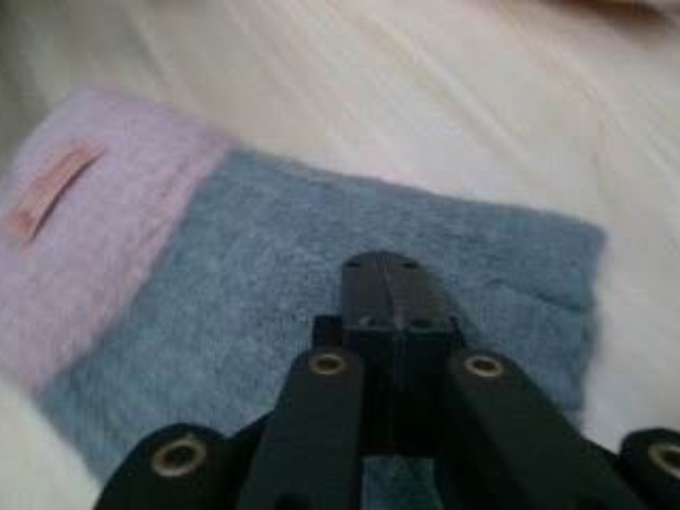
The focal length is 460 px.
[INFO] which farther pixel <47, 256> vs pixel <234, 355>: pixel <47, 256>
[INFO] viewer distance to the glove at <202, 277>: 10 centimeters
[INFO] closest to lens, pixel <226, 192> or pixel <602, 45>: pixel <226, 192>
